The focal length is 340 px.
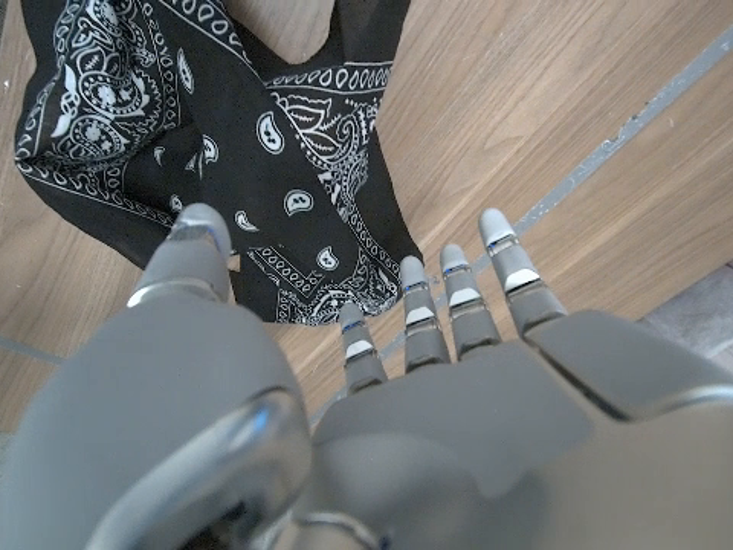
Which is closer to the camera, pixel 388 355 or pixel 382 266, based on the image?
pixel 382 266

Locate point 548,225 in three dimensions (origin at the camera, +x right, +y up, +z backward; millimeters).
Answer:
(216, 53, -395)

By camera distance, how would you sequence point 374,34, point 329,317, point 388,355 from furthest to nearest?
point 388,355, point 329,317, point 374,34

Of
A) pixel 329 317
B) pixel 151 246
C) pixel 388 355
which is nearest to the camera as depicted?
pixel 151 246

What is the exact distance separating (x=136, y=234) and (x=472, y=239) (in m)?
0.342

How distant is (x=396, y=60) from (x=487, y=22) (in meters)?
0.080

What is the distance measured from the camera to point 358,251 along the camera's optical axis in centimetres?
28.5

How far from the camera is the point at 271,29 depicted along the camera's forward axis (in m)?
0.283

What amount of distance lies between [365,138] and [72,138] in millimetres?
207

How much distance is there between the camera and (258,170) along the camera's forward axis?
0.775 ft

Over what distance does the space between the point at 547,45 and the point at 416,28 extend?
11.7 centimetres

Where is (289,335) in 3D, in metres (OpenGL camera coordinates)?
(-0.106, -0.078, -0.476)

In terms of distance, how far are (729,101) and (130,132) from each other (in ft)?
1.794

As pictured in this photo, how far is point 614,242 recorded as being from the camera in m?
0.411

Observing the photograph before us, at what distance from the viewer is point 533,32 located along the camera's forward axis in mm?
291

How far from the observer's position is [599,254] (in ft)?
1.382

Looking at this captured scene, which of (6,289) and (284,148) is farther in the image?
(6,289)

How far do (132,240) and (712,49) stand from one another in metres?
0.542

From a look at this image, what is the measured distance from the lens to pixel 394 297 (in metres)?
0.402

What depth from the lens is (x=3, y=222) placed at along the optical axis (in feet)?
1.210

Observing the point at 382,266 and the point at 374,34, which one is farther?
the point at 382,266

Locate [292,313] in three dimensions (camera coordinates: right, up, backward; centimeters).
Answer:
(-9.5, -4.7, -44.3)

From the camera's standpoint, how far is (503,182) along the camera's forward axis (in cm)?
36.4
